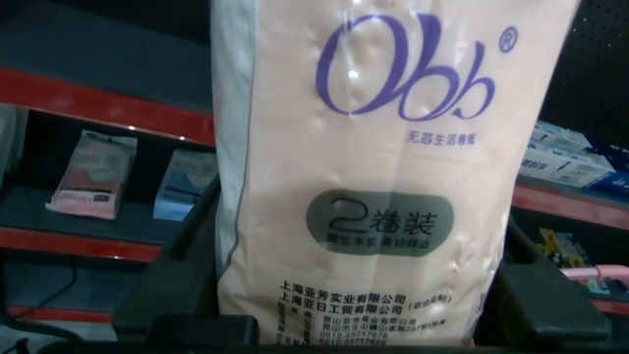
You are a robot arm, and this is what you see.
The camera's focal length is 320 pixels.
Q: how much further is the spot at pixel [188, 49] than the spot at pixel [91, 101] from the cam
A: 100 millimetres
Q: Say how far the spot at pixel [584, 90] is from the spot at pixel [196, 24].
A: 852 millimetres
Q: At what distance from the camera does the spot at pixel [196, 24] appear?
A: 468 millimetres
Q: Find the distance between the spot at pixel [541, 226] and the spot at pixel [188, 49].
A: 1157 millimetres
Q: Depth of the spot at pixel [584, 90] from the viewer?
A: 738 millimetres
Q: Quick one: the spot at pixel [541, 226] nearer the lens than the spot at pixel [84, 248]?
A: no
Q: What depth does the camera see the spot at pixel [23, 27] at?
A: 371 millimetres
